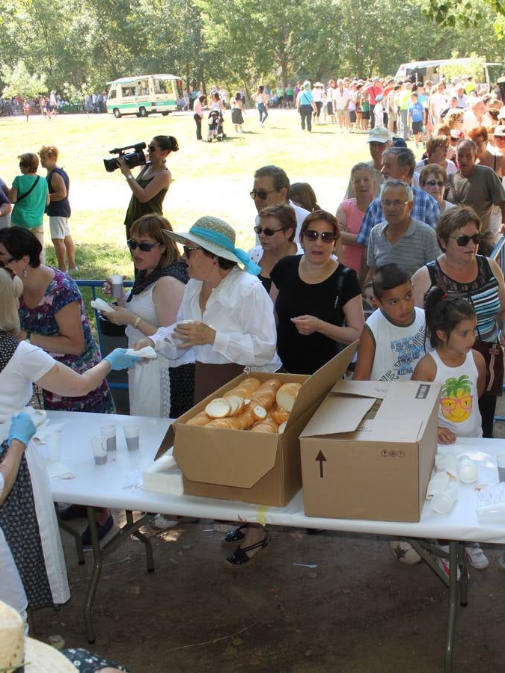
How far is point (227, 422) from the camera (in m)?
2.941
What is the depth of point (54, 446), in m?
3.519
